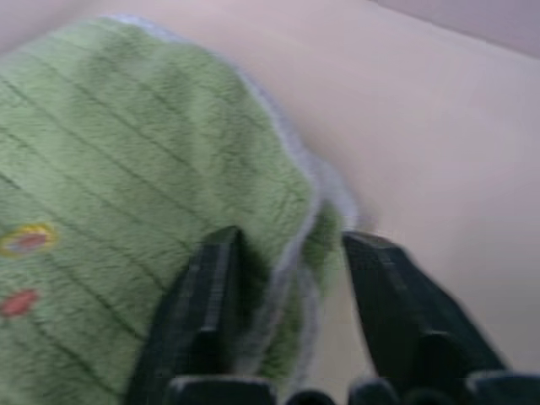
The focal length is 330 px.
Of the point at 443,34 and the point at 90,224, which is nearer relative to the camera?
the point at 90,224

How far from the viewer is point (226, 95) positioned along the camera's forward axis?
0.115m

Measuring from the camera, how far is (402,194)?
148 millimetres

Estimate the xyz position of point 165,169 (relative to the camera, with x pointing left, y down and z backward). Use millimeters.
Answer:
(31, -10, -105)

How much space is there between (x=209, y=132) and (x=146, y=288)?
5.3 centimetres

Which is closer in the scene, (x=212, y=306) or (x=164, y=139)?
(x=212, y=306)

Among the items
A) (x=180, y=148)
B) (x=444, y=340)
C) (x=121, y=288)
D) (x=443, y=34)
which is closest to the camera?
(x=444, y=340)

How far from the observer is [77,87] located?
0.376ft

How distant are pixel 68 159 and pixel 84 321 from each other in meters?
0.053

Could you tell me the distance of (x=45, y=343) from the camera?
2.87 inches

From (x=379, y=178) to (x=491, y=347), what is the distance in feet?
0.317

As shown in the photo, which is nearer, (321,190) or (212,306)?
(212,306)

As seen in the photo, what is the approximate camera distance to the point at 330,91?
0.579 ft

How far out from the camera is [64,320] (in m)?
0.077

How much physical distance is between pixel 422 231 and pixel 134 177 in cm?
11.4

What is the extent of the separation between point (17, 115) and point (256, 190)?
0.084m

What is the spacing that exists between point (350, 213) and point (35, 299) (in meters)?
0.091

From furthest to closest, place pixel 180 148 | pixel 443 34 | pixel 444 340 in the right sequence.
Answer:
pixel 443 34 > pixel 180 148 > pixel 444 340

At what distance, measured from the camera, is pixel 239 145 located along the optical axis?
0.357ft

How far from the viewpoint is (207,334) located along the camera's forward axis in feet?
0.199

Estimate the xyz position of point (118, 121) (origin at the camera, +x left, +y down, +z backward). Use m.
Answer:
(0.049, -0.027, -0.110)

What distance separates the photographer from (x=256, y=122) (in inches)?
4.43

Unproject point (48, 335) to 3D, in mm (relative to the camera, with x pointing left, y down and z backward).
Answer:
(49, 30, -74)
